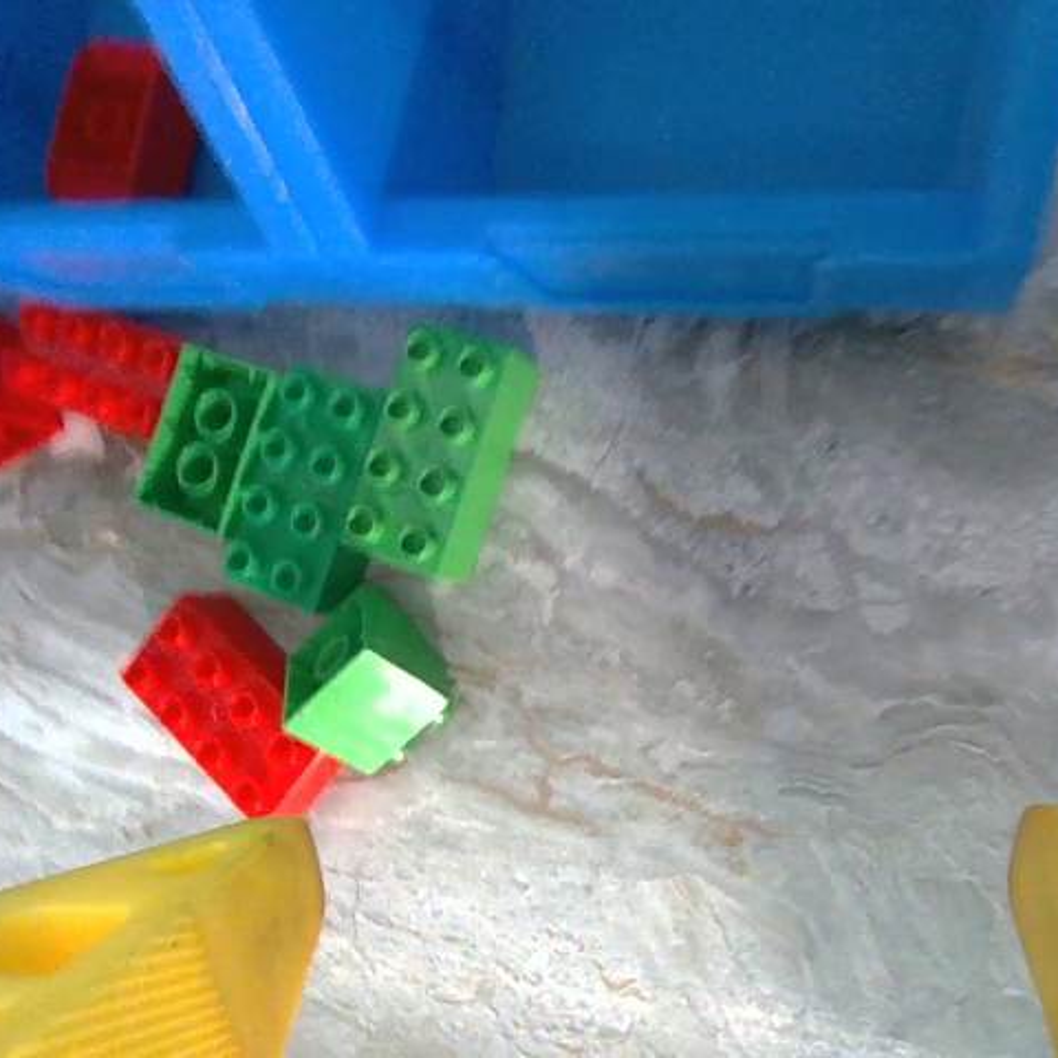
From the image, estimate how long the green brick at 217,395 really is.
Answer:
About 0.047m.
Edge to edge, how wide is the green lego at 369,682?
Answer:
About 0.040m.
The green brick at 217,395 — how wide is it in reality?
Answer:
About 0.025m.
